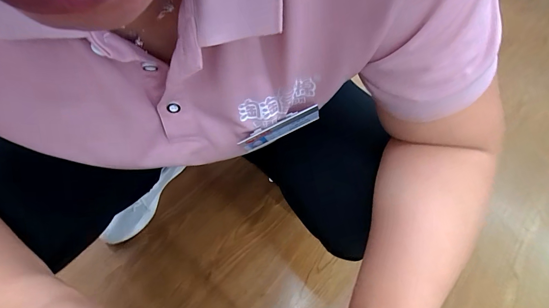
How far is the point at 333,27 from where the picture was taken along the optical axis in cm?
20.2

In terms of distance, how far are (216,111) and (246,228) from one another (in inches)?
16.63

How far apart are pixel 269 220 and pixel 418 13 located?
20.80 inches

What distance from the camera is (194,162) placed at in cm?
31.8

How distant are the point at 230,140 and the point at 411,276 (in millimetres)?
192

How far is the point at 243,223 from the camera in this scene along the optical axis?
64.8 cm

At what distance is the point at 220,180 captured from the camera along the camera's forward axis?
2.273 ft

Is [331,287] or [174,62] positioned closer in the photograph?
[174,62]

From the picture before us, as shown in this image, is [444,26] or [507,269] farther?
[507,269]

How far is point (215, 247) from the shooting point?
2.044ft

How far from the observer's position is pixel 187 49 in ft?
0.61

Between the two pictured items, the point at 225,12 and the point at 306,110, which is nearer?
the point at 225,12

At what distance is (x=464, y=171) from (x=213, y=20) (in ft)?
0.74

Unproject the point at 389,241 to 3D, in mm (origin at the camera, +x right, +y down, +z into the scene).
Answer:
(94, 72, 250)

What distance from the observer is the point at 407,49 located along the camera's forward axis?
0.670 ft

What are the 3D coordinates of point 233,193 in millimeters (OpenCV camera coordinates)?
(-90, 88, 679)

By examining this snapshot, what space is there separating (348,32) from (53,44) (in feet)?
0.62

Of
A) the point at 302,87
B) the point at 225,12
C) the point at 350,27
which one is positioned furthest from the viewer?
the point at 302,87

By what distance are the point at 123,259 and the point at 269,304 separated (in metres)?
0.31

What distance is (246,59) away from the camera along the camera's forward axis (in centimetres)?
22.6

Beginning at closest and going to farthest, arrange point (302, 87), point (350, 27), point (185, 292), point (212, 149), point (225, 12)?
point (225, 12)
point (350, 27)
point (302, 87)
point (212, 149)
point (185, 292)

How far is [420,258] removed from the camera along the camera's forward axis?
0.23 meters

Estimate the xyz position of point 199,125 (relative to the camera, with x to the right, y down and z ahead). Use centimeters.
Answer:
(-7.0, -2.7, 28.6)
